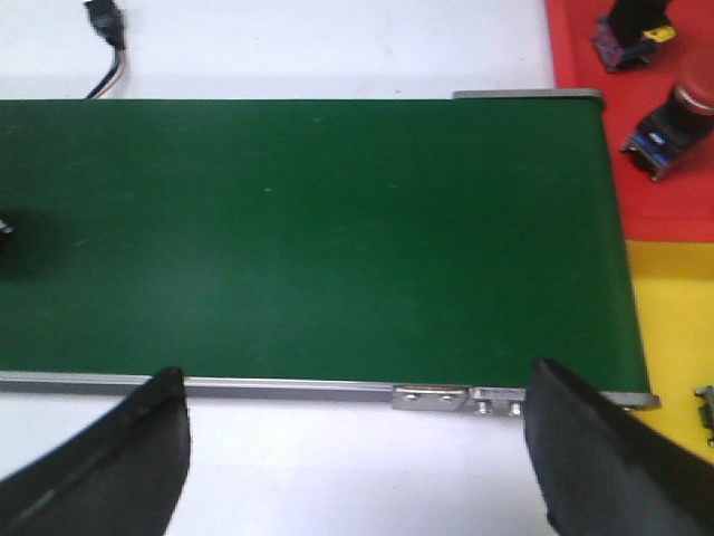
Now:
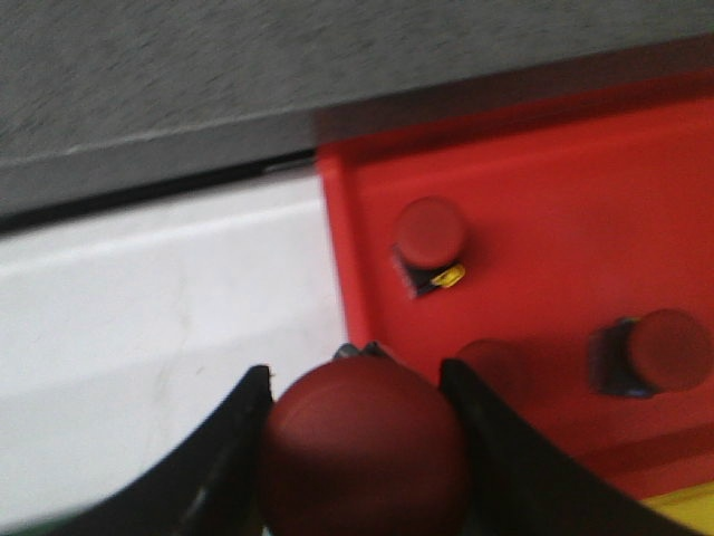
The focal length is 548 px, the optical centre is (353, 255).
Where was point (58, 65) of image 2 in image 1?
out of view
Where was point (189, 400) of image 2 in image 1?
hidden
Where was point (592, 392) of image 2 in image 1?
out of view
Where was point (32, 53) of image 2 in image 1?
out of view
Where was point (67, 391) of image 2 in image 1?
[279, 84]
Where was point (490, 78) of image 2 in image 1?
out of view
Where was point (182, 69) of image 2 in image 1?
out of view
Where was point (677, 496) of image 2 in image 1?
out of view
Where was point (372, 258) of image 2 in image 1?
[576, 37]
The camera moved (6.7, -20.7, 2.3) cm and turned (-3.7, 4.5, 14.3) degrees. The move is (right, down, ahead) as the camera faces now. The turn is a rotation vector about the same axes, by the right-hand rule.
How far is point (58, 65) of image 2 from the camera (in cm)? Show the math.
Same point in image 1: out of view, so can't triangulate
Depth ≈ 30.3 cm
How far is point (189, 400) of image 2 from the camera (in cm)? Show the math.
Same point in image 1: hidden, so can't triangulate
Depth ≈ 34.2 cm
